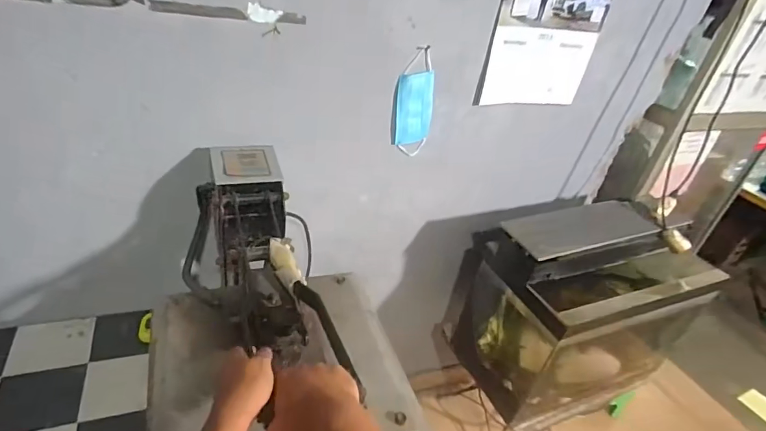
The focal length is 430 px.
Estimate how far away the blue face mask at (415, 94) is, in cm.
102.1
